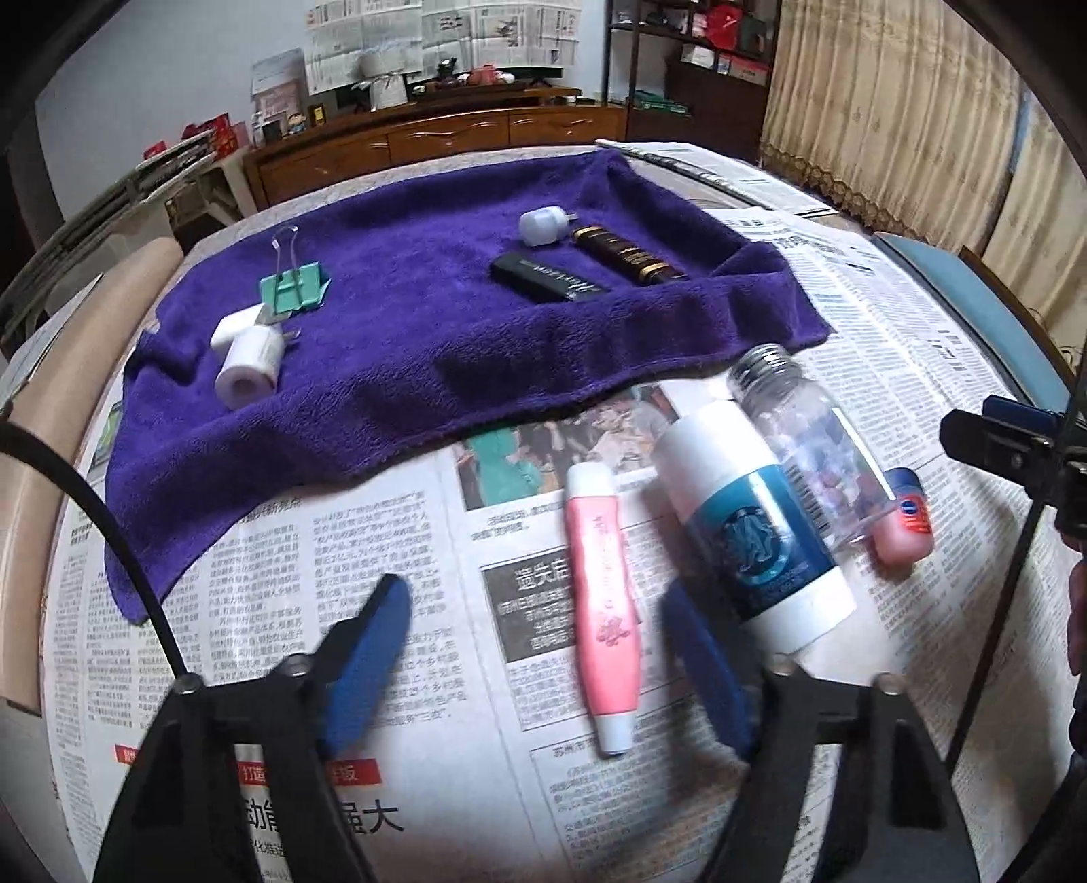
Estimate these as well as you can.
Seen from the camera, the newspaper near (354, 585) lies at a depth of 12.2 cm.
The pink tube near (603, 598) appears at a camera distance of 11.0 cm.
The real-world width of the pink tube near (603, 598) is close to 1.7 cm.
